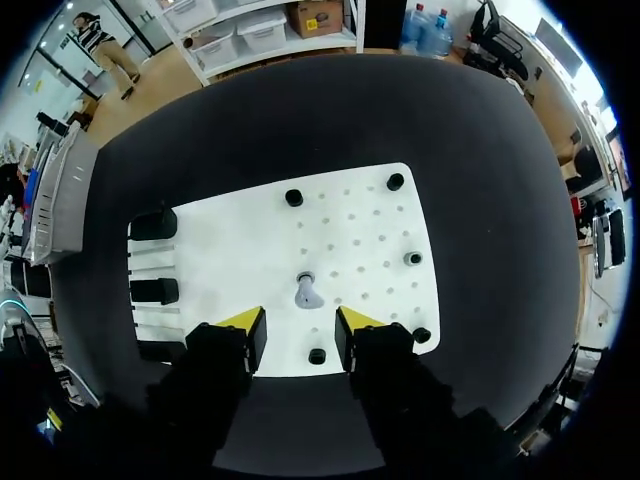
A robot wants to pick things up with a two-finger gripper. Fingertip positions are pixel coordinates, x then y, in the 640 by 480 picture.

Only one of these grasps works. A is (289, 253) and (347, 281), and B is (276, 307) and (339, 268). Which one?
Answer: B

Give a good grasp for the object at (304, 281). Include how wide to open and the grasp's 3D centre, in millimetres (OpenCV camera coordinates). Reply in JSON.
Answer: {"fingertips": [[297, 321], [324, 255]], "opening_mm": 50, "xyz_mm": [2, 38, 142]}

